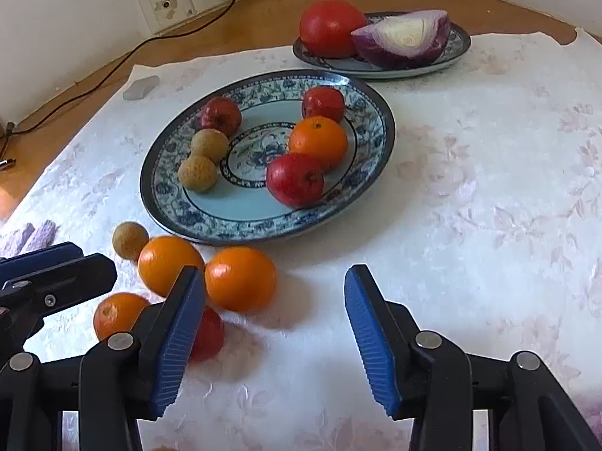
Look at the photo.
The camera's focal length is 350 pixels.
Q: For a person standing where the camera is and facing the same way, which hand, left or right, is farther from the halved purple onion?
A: Left
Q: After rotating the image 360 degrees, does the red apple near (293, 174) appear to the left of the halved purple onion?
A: Yes
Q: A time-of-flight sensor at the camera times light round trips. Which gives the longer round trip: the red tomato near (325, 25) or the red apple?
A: The red tomato
